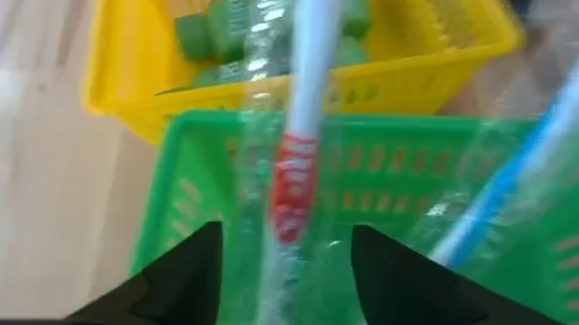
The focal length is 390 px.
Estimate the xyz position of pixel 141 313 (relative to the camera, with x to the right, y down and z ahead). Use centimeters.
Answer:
(-2.3, 2.3, 5.7)

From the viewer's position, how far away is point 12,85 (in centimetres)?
24.4

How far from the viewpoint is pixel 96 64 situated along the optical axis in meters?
0.160

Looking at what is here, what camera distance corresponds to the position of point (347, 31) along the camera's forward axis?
211mm

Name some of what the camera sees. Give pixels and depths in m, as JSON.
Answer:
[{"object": "blue handle", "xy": [521, 163], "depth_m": 0.118}]

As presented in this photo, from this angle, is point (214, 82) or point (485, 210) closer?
point (485, 210)

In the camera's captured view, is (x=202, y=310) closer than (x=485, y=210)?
Yes

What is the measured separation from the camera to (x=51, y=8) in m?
0.281

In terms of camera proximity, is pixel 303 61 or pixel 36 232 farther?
pixel 36 232

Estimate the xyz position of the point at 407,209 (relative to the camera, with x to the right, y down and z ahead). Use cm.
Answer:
(4.6, 1.8, 15.6)

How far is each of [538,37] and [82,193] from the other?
265mm

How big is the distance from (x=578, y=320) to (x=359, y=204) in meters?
0.083

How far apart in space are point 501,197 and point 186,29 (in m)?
0.172

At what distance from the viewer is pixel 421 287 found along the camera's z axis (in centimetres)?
7.1

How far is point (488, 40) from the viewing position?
14.9 cm

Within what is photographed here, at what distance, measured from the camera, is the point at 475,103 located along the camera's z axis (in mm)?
209

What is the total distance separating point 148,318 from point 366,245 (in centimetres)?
5.4

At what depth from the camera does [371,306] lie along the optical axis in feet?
0.301
